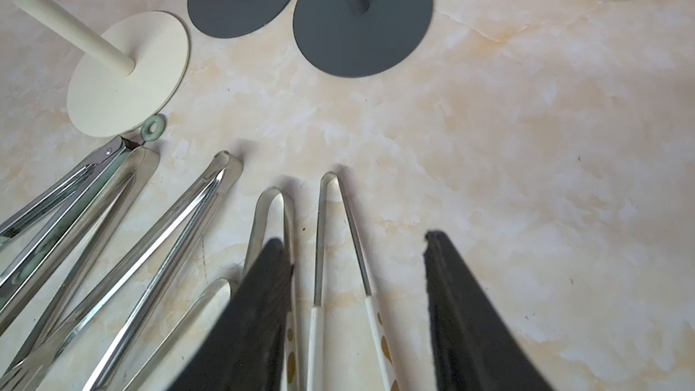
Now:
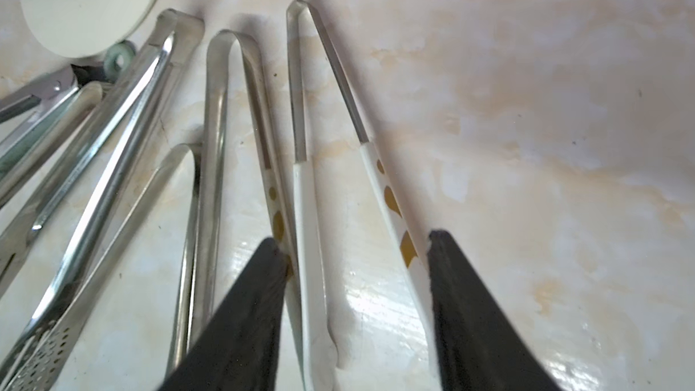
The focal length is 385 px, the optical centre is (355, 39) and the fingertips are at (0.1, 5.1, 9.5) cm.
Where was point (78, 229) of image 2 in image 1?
[107, 353]
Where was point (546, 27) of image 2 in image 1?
[506, 220]
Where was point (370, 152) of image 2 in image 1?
[372, 304]
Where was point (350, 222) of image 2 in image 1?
[349, 372]
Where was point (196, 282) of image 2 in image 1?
out of view
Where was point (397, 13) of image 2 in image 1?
[401, 193]
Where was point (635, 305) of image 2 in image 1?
out of view
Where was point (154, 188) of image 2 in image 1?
[187, 318]
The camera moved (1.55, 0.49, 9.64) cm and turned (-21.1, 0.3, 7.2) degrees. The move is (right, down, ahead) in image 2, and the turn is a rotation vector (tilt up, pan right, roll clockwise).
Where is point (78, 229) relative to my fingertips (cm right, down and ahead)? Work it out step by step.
In image 1: (107, 353)
Lens distortion: small
Corrected for the turn = (107, 353) rotated by (21.1, -0.3, -7.2) degrees = (178, 187)
Shift in x = 178 - 78 = 100 px
Pixels from centre = 178 - 355 = -177 px
Depth = (focal length * move right - pixels from centre * move ahead) / shift = (385 * 1.55 - (-177) * 9.64) / 100 = (596.75 - (-1706.28)) / 100 = 2303.03 / 100 = 23.0 cm
Right of the camera ~ -16.6 cm
Down from the camera ~ 10.7 cm
Offset = (right, down, depth) - fingertips = (-16.6, 10.7, 23.0) - (0.1, 5.1, 9.5) = (-16.7, 5.6, 13.5) cm
Between the fingers? no
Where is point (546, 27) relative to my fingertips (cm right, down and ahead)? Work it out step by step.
In image 1: (506, 220)
Lens distortion: small
Corrected for the turn = (506, 220) rotated by (21.1, -0.3, -7.2) degrees = (502, 49)
Shift in x = 502 - 546 = -44 px
Pixels from centre = 502 - 355 = 147 px
Depth = (focal length * move right - pixels from centre * move ahead) / shift = (385 * 1.55 - 147 * 9.64) / (-44) = (596.75 - 1417.08) / (-44) = -820.33 / (-44) = 18.6 cm
Right of the camera = (x - centre x) * depth / focal length = (546 - 355) * 18.6 / 385 = 9.2 cm
Down from the camera = (y - centre y) * depth / focal length = (27 - 39) * 18.6 / 385 = -0.6 cm
Offset = (right, down, depth) - fingertips = (9.2, -0.6, 18.6) - (0.1, 5.1, 9.5) = (9.1, -5.7, 9.1) cm
Between the fingers? no
